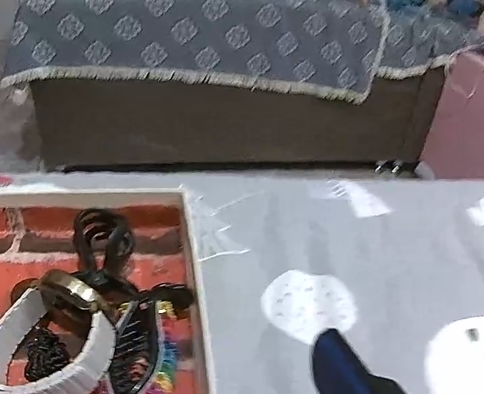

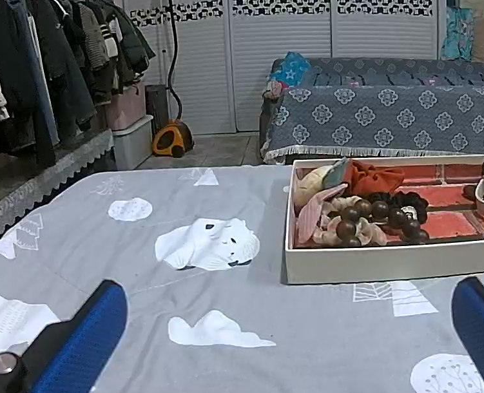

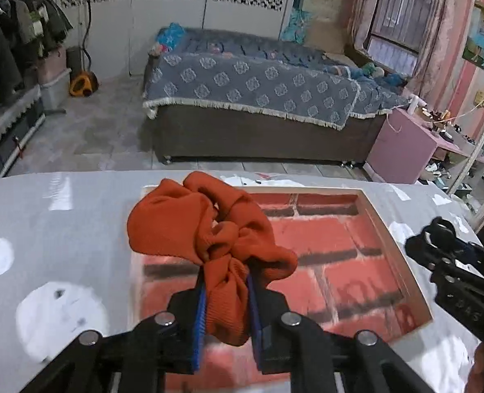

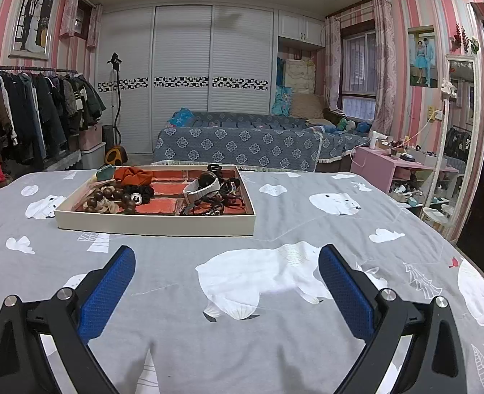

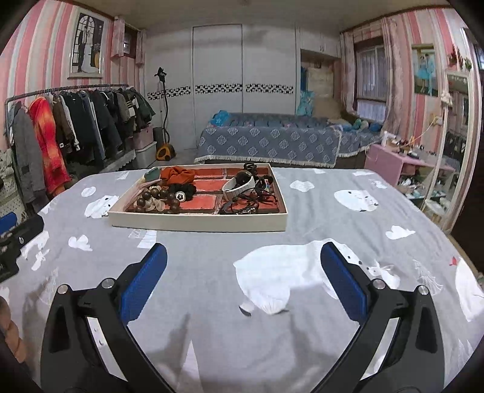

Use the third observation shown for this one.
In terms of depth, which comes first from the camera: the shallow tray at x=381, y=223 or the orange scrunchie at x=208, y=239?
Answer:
the orange scrunchie
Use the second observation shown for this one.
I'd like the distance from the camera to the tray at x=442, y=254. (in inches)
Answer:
approx. 12.1 inches
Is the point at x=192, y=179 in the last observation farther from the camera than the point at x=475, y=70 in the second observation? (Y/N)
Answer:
N
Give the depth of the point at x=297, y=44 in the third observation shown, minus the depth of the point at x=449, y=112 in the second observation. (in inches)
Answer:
52.4 inches
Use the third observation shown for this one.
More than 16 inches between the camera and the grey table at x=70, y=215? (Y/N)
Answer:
N
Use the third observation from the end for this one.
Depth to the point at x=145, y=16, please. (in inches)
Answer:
approx. 92.2 inches
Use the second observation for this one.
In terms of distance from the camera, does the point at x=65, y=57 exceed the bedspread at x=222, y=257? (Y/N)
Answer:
Y
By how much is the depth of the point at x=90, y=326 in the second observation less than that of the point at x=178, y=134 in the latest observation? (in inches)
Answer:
131.8 inches
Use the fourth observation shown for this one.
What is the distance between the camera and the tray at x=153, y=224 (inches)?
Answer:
approx. 11.9 inches
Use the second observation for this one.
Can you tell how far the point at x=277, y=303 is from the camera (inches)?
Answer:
approx. 12.5 inches
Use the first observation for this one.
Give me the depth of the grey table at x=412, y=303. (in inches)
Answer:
approx. 10.4 inches
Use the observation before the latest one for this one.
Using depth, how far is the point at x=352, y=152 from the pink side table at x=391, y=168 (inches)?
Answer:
approx. 17.8 inches
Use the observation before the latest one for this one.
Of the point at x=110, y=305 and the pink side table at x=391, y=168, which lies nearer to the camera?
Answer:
the point at x=110, y=305
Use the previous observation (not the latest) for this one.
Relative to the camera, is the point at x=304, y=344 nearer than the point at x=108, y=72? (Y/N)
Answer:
Y
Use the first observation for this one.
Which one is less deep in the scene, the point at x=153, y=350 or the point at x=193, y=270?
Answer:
the point at x=153, y=350
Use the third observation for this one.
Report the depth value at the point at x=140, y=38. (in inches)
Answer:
approx. 99.4 inches
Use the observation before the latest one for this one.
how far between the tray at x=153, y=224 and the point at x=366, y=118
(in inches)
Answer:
approx. 131.5 inches
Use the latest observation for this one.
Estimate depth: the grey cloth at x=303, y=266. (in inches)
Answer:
approx. 9.0 inches
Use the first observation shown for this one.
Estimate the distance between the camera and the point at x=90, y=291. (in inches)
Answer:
approx. 7.4 inches
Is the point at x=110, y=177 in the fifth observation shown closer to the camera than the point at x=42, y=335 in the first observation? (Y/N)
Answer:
N
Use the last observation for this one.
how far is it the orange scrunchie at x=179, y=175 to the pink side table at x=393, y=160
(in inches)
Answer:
approx. 68.2 inches
